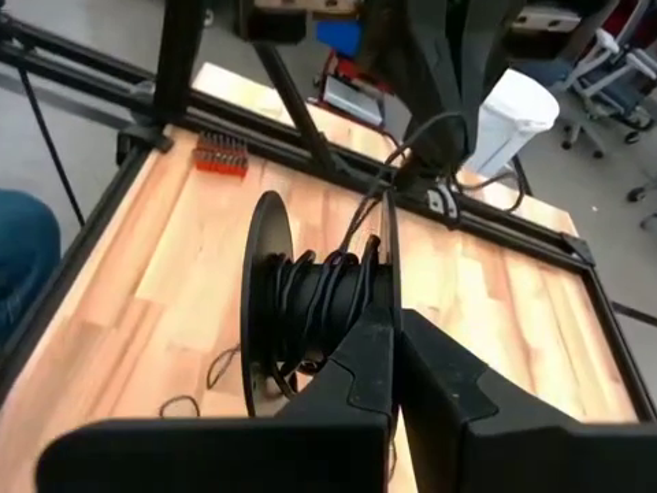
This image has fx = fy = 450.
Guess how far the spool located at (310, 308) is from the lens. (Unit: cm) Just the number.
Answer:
11.8
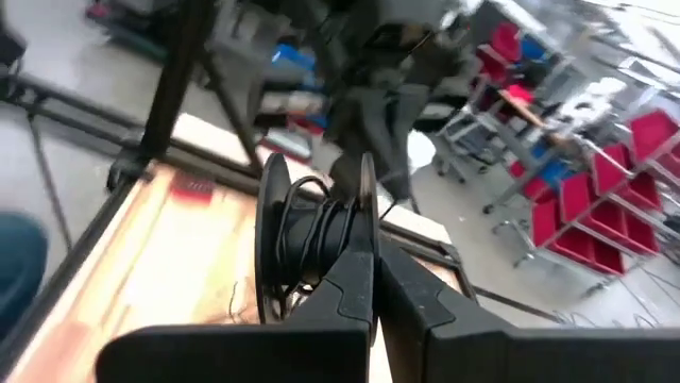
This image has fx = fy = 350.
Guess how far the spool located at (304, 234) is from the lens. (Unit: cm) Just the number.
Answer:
12.0
